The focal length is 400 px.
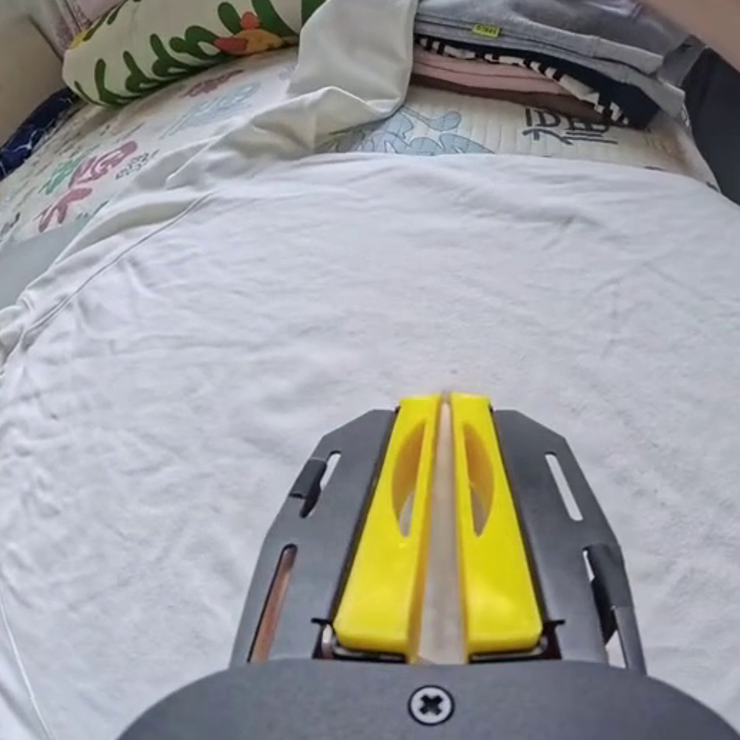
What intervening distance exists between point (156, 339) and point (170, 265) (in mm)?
123

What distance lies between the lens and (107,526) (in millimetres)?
323

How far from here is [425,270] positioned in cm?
36.2

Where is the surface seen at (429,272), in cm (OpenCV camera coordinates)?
(5.2, -9.0, 36.0)

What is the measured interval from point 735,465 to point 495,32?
71.5 cm

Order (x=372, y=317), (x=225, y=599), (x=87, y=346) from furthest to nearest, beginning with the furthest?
(x=87, y=346), (x=372, y=317), (x=225, y=599)

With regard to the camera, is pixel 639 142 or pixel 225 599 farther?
pixel 639 142

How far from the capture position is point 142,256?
0.533 metres

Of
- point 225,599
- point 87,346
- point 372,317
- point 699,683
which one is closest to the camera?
point 699,683

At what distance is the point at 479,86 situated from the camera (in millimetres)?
593

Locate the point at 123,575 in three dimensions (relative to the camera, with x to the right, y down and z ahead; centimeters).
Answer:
(-22.6, 17.3, 29.6)

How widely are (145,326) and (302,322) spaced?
0.705ft

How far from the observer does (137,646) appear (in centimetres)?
26.1

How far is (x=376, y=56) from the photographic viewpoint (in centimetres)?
66.3

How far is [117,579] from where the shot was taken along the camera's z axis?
0.295m

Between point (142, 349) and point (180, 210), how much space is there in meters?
0.276

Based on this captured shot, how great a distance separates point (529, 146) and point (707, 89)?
937 millimetres

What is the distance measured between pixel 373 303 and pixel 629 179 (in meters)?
0.345

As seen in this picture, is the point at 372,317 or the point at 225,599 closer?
the point at 225,599

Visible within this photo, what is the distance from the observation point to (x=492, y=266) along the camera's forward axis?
0.349 m

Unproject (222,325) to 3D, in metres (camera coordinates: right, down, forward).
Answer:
(-0.148, -0.045, 0.391)

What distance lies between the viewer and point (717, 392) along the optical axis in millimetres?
237

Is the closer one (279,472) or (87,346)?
(279,472)
